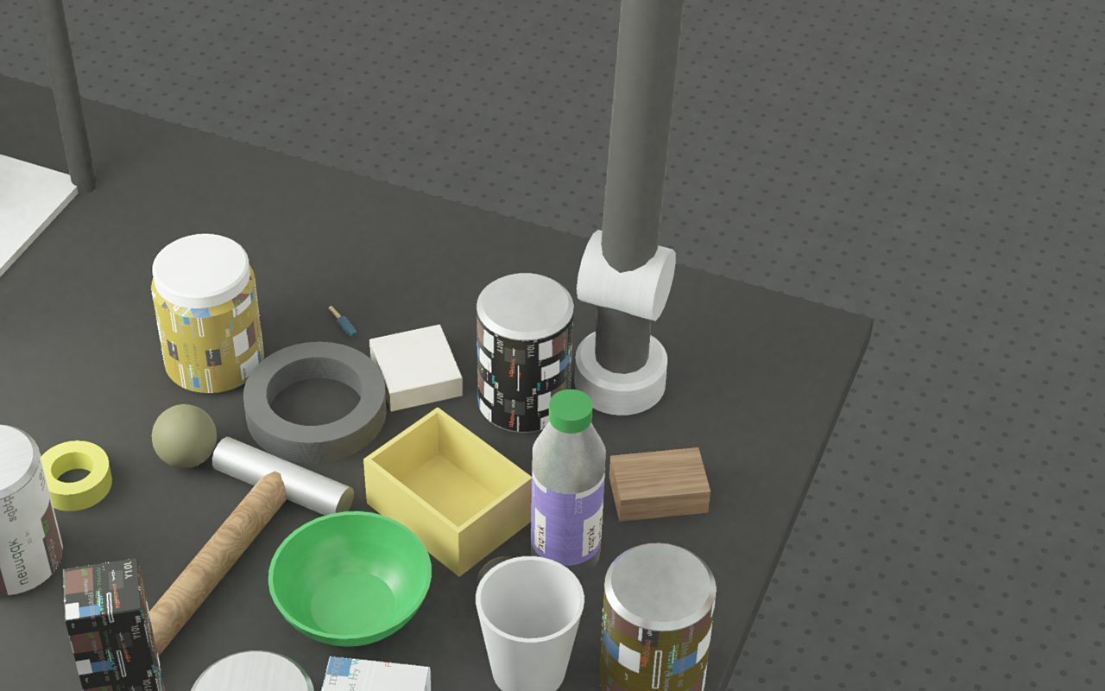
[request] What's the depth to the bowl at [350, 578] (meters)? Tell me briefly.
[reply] Roughly 1.41m from the viewpoint.
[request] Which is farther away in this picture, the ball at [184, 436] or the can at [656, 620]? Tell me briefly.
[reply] The ball sits farther back.
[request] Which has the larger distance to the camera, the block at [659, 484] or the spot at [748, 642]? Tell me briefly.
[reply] My answer is the spot at [748, 642].
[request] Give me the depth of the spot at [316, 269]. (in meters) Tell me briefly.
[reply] I'd estimate 1.65m.
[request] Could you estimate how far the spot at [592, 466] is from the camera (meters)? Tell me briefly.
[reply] 1.34m or so.
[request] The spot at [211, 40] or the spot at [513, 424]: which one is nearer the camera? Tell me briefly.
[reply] The spot at [513, 424] sits closer.
